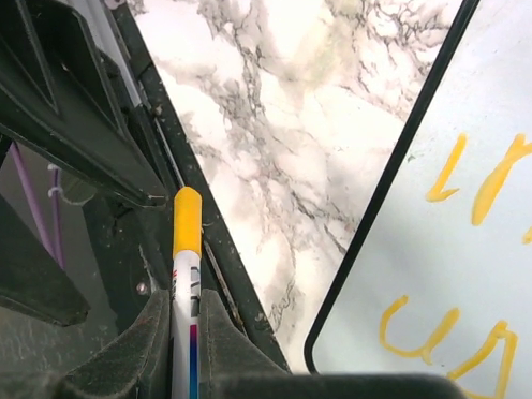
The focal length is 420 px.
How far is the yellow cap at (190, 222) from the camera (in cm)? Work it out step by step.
Actual size ≈ 1.1 cm
Opposite edges: (174, 222), (201, 222)
Size in pixels = 201 − 174 = 27 px
Distance = focal length × actual size / size in pixels = 420 × 1.1 / 27 = 17.1 cm
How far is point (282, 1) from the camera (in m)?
0.384
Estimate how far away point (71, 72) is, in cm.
14.6
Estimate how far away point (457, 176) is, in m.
0.180
